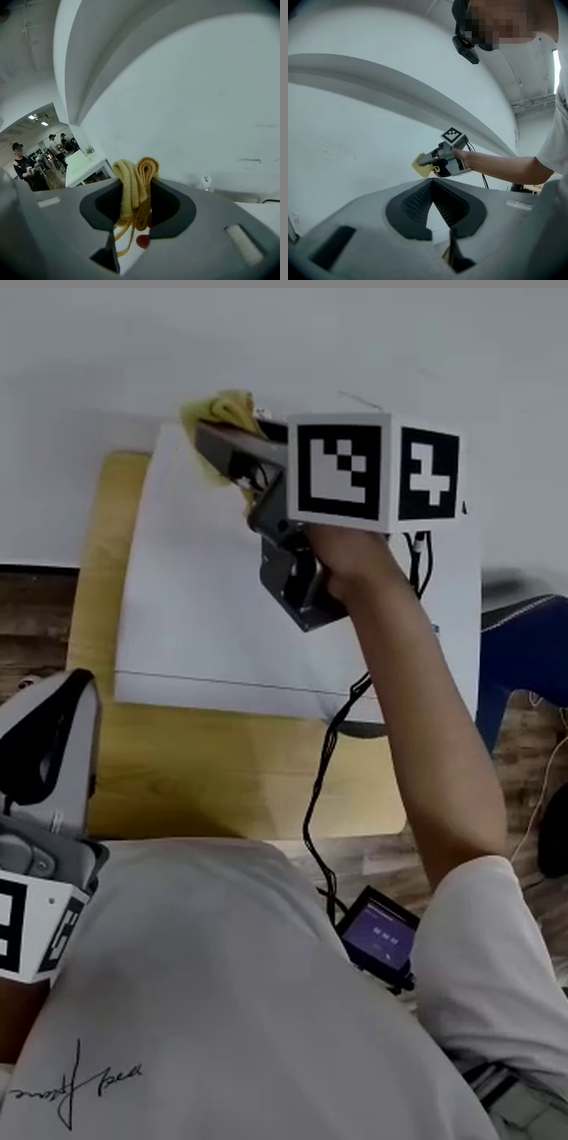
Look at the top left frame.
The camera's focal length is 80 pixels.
Query: Please give distance of the cloth at (134, 186) from the white table at (83, 163). No need to be exact.
Result: I get 130 centimetres.
Query: Compare the depth of the cloth at (134, 186) and point (129, 63); which is closer to the camera?
Result: I'd say the cloth at (134, 186).
Query: For my depth test, please say which of the white table at (83, 163) and point (145, 187) is the farther object.
Result: I think the white table at (83, 163).
Query: Estimate how far from the lens point (92, 128) is. No need to be exact.
Result: I'd say 85 centimetres.
Query: Checking: how far is point (145, 187) from point (112, 67)? No need to be exact.
Result: It's about 42 centimetres.
Query: How much farther off is point (92, 149) than point (140, 123)? No need to be exact.
Result: Around 117 centimetres, I think.
Query: What's the depth to point (112, 67)? No need to be exact.
Result: Roughly 27 centimetres.
Query: Where along the depth axis is point (213, 143), counting from the camera? No need to be exact.
Result: Approximately 18 centimetres.
